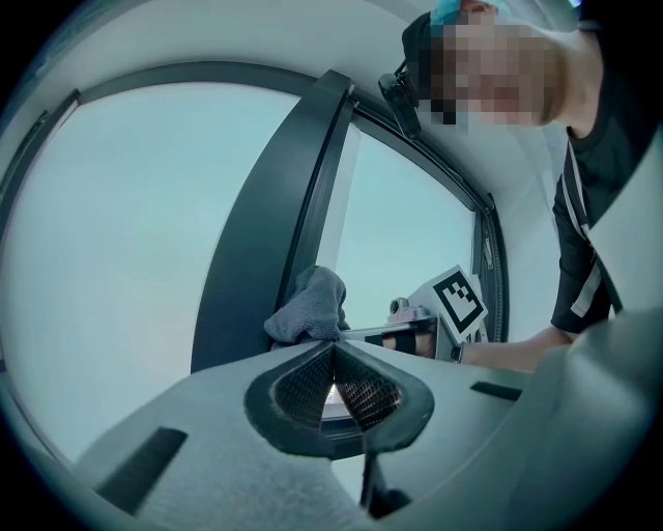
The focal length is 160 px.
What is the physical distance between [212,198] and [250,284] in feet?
0.95

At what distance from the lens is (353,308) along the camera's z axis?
1.382ft

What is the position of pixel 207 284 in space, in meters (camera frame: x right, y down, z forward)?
(-0.134, 0.022, 0.142)

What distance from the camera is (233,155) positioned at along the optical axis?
31.5 cm

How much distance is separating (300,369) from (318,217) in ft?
0.65

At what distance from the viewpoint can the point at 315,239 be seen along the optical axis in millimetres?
219

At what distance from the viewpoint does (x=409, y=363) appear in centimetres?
6.9

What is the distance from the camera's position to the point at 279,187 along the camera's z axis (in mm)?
189

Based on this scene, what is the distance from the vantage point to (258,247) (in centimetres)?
17.1

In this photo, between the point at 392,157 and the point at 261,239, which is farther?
the point at 392,157

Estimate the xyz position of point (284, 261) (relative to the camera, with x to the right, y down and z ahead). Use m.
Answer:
(-0.057, -0.003, 0.183)

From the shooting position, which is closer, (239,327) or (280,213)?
(239,327)

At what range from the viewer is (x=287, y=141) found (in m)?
0.20

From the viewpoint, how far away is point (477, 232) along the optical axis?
0.62 metres

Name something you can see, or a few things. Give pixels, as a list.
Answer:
- cloth (311,307)

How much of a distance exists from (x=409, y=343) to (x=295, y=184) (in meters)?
0.23

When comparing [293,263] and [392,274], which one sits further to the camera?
[392,274]

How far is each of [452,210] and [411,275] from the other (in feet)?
1.32
